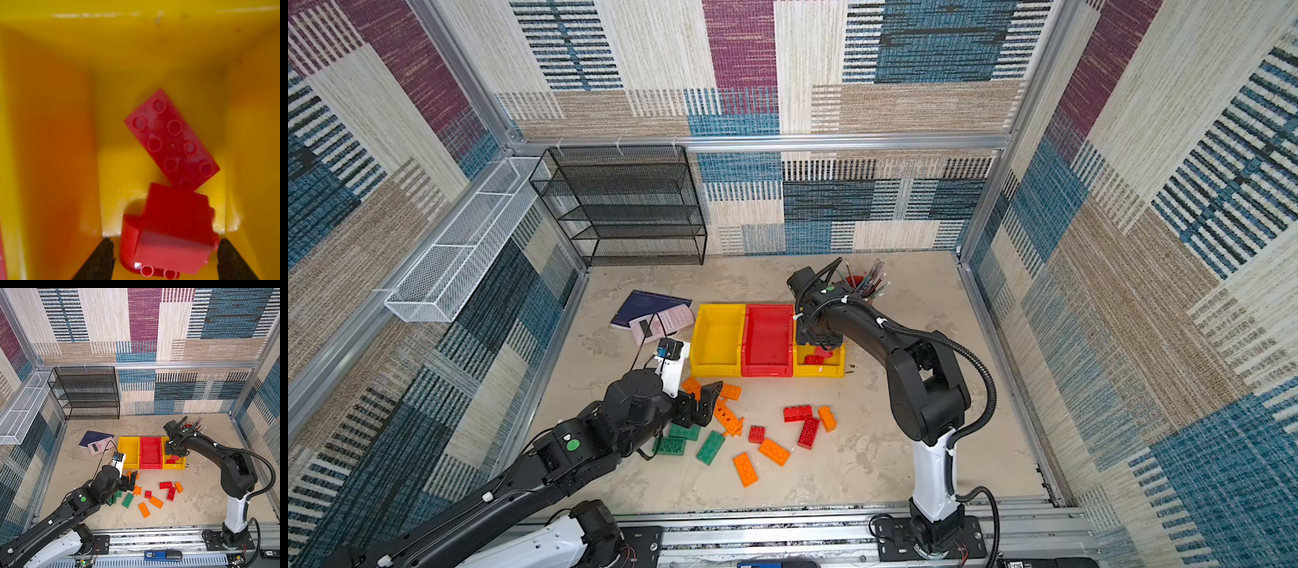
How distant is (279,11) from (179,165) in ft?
0.29

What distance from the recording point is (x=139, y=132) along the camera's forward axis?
0.12 meters

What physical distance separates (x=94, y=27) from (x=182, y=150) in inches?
3.13

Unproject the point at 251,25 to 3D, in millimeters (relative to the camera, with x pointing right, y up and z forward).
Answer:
(44, 42, 73)

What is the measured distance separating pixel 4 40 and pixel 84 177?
0.259 feet

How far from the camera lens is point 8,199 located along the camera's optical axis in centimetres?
8.6

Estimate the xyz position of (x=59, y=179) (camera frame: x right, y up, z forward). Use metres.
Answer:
(-0.041, -0.020, 0.109)

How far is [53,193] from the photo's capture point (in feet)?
0.34

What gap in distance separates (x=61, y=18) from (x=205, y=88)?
9.6 cm

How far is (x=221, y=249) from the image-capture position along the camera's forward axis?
86 mm

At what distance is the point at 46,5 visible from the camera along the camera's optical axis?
2.94 inches

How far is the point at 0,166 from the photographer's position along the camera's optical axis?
3.32 inches

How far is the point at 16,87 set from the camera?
85 mm

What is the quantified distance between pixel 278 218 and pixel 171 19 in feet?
0.28

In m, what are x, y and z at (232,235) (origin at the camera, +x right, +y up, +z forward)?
(0.067, -0.065, 0.133)

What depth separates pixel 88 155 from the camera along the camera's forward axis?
13.8cm

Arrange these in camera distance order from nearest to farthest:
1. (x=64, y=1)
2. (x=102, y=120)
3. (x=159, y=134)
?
(x=64, y=1) < (x=159, y=134) < (x=102, y=120)

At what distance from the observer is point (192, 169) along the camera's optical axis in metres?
0.13

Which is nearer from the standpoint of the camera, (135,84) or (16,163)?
(16,163)

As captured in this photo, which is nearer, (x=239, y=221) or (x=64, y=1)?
(x=64, y=1)

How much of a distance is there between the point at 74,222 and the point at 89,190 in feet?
0.07

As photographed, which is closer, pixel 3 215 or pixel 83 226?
pixel 3 215

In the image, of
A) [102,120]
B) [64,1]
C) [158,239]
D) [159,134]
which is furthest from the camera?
[102,120]
